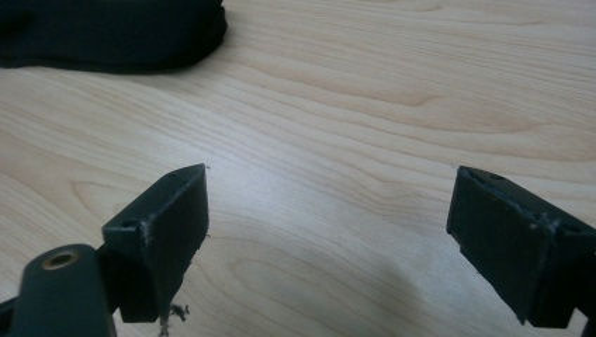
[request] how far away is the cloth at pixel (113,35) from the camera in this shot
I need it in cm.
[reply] 20.5 cm
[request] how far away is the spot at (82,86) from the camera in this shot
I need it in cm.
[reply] 19.9 cm
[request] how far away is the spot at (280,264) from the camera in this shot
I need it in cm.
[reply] 12.5 cm
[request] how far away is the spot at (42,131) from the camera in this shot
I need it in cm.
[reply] 17.8 cm
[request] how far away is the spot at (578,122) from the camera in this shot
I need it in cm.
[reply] 15.5 cm
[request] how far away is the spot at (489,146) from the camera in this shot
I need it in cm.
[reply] 15.1 cm
